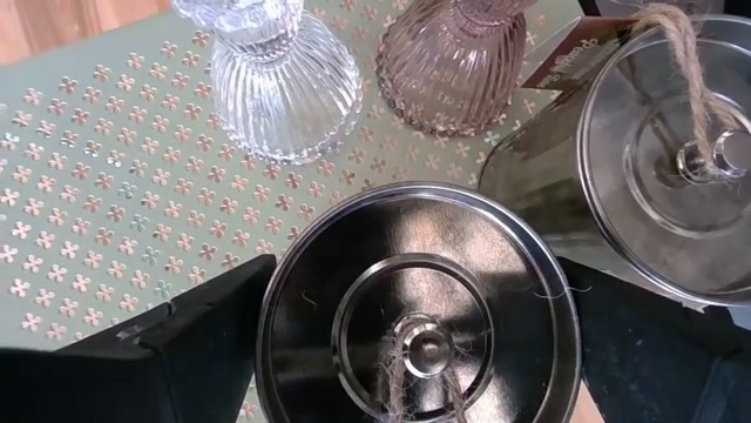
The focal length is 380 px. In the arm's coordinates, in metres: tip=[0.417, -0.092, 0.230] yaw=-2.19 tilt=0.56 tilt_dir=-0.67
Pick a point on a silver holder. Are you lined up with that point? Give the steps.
Silver holder: at (419, 307)
Going straight down, the gripper lands at: (413, 281)
Gap right in the image ≈ -0.001 m
Gap up in the image ≈ -0.006 m
Image right, in the arm's axes = (cos(yaw), sin(yaw)) = (cos(-2.19), sin(-2.19)) = (-0.580, -0.814)
Image up, in the arm's axes = (-sin(yaw), cos(yaw)) = (0.814, -0.580)
Move = gap right × image right + gap up × image up = -0.001 × (-0.580, -0.814) + (-0.006) × (0.814, -0.580) = (-0.004, 0.004) m
Goal = tip + move = (0.417, -0.092) + (-0.004, 0.004) = (0.413, -0.088) m
Distance to move = √((-0.004)² + 0.004²) = 0.006 m
Lined up (within 0.02 m)? 0.006 < 0.02, so yes
